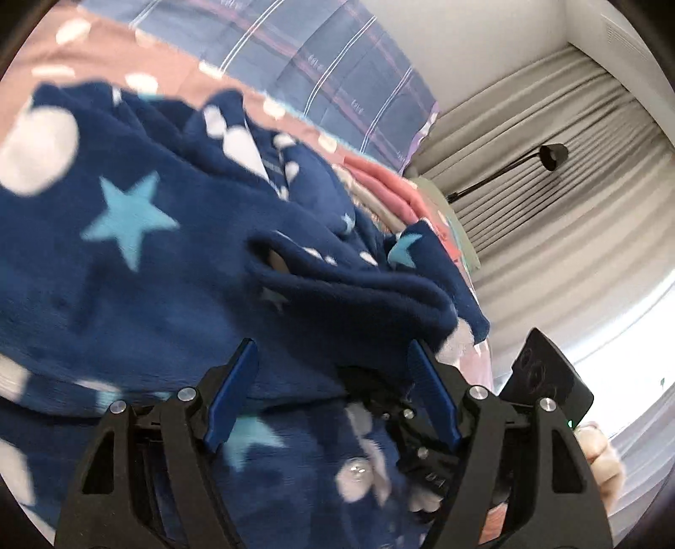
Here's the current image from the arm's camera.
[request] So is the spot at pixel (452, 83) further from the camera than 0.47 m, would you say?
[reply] Yes
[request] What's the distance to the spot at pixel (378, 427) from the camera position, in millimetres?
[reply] 160 mm
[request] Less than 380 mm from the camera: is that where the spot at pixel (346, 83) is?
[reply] No
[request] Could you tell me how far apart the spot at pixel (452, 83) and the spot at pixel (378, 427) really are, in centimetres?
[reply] 164.8 cm
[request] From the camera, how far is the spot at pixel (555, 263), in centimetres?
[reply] 93.8 cm
